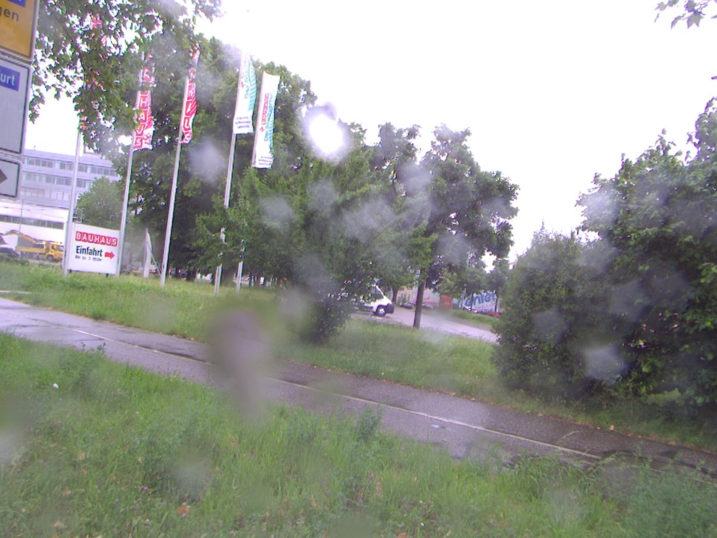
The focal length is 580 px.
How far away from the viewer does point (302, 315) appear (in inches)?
539

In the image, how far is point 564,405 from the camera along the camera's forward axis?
933cm

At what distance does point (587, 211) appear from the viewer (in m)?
11.2

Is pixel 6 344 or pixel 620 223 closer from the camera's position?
pixel 6 344

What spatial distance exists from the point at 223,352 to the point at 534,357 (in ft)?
19.6

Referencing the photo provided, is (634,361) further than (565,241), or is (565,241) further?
(565,241)

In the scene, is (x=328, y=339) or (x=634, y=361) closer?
(x=634, y=361)

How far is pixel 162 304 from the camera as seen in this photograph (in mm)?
17355

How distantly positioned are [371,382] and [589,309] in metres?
3.78

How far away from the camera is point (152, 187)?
50625mm

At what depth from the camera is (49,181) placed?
7.74 meters

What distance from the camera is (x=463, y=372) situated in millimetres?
11962

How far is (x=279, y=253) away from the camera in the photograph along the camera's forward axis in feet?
39.4

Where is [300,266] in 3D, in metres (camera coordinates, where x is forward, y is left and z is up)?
(12.66, 1.27, 0.04)

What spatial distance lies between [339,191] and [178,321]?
541 cm

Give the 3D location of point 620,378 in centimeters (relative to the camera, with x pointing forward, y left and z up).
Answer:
(979, -450, -181)

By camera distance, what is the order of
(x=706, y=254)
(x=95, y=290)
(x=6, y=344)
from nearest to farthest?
(x=6, y=344) → (x=706, y=254) → (x=95, y=290)

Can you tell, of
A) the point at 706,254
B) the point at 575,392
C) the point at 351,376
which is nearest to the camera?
the point at 706,254

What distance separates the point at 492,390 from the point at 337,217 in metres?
4.44

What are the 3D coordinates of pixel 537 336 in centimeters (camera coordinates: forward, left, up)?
(965, -300, -110)

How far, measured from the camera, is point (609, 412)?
8.87 m

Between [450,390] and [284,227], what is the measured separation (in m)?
5.39

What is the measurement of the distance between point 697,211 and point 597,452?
3.92m
